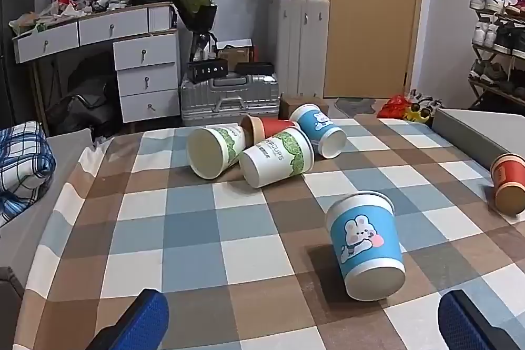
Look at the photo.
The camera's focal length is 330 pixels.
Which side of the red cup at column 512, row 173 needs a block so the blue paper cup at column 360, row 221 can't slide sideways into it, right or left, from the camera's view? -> left
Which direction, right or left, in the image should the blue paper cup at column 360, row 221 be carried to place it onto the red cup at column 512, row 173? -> right
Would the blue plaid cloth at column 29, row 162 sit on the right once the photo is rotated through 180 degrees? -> yes
